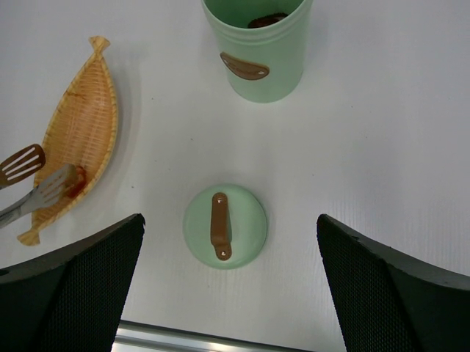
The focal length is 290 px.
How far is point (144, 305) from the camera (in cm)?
37.9
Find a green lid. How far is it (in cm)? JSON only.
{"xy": [245, 224], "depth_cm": 34.9}
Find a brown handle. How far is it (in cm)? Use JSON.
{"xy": [219, 219], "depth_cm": 34.2}
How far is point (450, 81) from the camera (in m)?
0.361
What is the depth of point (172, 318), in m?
0.371
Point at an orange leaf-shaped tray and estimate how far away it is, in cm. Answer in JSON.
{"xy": [81, 133], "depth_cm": 42.2}
